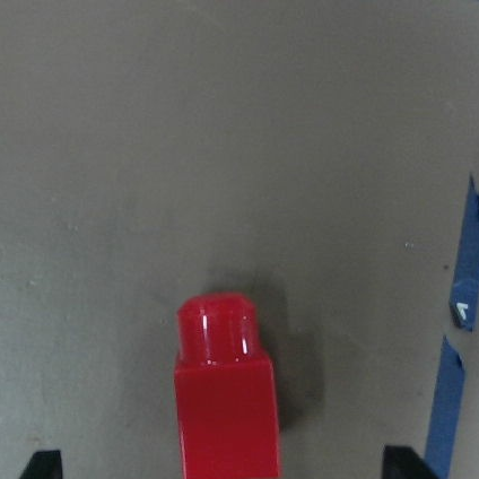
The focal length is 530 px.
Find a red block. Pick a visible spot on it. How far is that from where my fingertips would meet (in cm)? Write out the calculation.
Where the fingertips would meet: pixel (219, 460), depth ≈ 16.0 cm
Red block: pixel (225, 372), depth ≈ 16.3 cm
Ahead = object depth - fingertip depth = 16.3 - 16.0 = 0.3 cm
Right of the fingertips ≈ 0.2 cm
Down from the fingertips ≈ -2.6 cm
Distance = √(ahead² + right² + down²) = √(0.3² + 0.2² + (-2.6)²) = 2.6 cm
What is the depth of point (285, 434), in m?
0.195
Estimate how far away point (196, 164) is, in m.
0.190
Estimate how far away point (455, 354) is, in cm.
19.0
